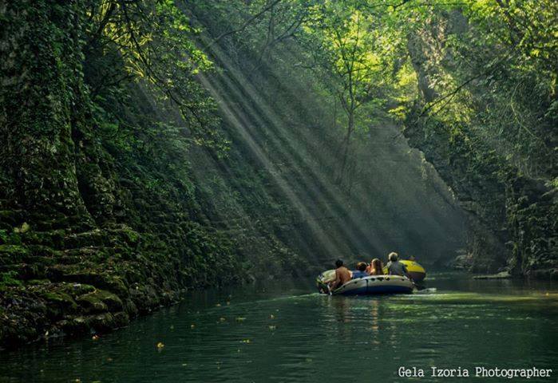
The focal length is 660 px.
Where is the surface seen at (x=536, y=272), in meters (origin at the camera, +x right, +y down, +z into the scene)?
(12.49, 3.93, 31.91)

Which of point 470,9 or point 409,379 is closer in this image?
point 409,379

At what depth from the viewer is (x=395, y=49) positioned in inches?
1473

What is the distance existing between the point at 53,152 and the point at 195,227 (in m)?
13.9

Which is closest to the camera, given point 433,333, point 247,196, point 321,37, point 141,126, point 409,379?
point 409,379

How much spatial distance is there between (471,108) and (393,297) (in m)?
15.4

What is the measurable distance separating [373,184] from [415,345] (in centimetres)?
5088

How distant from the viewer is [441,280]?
3453 centimetres

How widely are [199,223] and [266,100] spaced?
19413 mm

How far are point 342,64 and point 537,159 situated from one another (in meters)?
20.2

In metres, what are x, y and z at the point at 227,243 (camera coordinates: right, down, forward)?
(-2.58, 2.60, 32.69)

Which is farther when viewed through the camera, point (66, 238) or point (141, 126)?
point (141, 126)

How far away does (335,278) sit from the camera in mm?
24266

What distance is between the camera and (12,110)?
15.9m

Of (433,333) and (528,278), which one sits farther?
(528,278)

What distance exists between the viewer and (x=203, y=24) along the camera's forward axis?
144 ft

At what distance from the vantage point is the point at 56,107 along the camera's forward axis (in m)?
16.8

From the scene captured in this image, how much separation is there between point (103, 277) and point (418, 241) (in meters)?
55.5

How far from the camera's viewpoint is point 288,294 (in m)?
24.7

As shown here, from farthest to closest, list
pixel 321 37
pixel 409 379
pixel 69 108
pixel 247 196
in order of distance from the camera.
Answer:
pixel 321 37 > pixel 247 196 > pixel 69 108 > pixel 409 379

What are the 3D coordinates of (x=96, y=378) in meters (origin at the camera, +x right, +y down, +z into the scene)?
(-2.46, 2.51, 8.84)

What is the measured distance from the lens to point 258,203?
41219mm

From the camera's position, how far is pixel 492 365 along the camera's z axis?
916 cm
